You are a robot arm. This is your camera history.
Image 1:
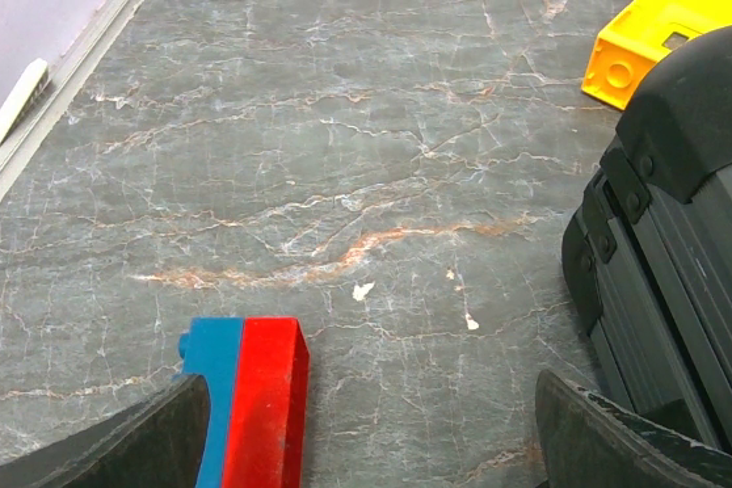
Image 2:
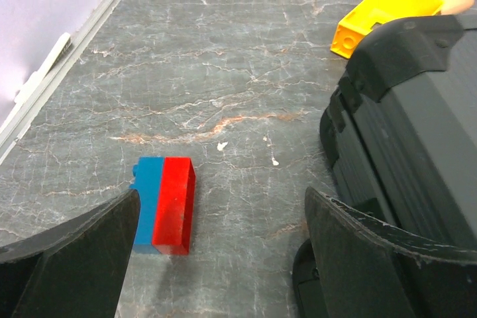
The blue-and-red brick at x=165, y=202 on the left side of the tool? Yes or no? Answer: Yes
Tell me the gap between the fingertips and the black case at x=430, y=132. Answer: Around 0.100 m
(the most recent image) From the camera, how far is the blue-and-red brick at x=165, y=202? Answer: Around 0.191 m
